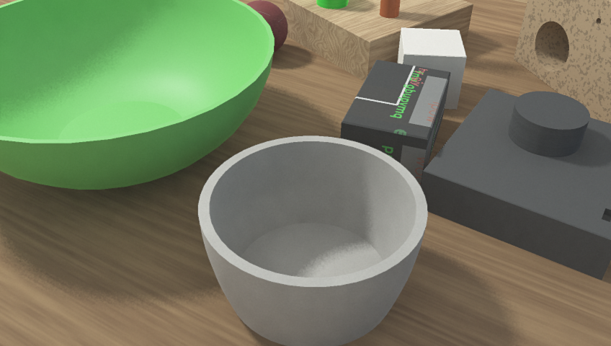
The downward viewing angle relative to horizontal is 38°.
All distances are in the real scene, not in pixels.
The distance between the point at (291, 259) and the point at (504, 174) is 4.8 in.
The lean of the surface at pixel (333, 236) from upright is 90°.
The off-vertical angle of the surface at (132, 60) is 46°.
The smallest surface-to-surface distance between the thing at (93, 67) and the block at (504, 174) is 3.9 in.
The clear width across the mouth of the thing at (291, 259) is 3.6 in.
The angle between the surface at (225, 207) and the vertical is 8°.
